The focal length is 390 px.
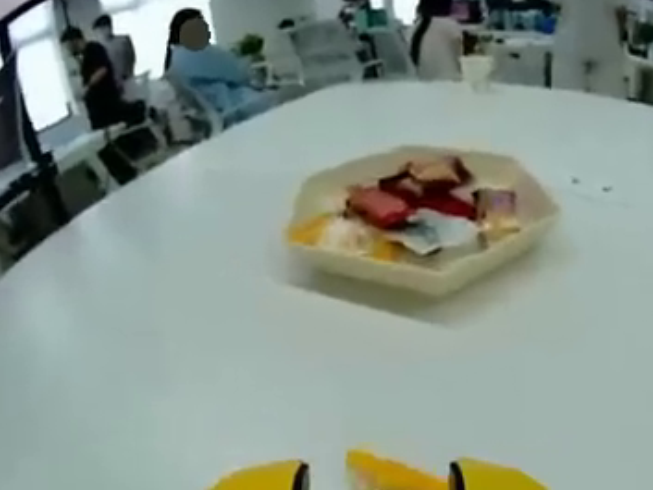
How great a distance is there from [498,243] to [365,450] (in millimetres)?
149

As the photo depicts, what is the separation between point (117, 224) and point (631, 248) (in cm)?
56.9

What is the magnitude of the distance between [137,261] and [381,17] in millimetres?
3852

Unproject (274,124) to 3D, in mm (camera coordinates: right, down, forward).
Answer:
(-108, -241, 759)

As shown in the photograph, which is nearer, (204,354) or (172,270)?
(204,354)

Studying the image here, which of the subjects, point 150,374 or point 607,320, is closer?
point 607,320

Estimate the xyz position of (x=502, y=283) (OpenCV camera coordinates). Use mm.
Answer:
(113, 24, 233)

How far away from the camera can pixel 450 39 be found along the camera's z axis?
194.1 centimetres

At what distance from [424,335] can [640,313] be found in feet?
0.458

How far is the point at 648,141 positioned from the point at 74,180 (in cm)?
250.7

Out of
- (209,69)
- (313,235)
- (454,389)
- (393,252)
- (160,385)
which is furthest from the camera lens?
(209,69)

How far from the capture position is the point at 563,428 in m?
0.139

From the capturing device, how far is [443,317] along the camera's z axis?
220mm

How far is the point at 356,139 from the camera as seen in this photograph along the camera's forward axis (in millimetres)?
553

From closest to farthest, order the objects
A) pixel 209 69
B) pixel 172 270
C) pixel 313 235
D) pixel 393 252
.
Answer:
pixel 393 252 < pixel 313 235 < pixel 172 270 < pixel 209 69

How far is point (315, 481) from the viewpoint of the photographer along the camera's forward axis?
0.148m

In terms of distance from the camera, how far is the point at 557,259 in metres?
0.241

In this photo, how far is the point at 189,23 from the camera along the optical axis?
1.677 metres

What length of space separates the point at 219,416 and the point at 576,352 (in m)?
0.195

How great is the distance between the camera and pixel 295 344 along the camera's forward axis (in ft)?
0.739

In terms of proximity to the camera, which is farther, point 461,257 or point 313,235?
point 313,235

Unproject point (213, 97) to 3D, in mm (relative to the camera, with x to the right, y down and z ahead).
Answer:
(-562, -722, 1765)

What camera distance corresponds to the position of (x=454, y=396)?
171 millimetres
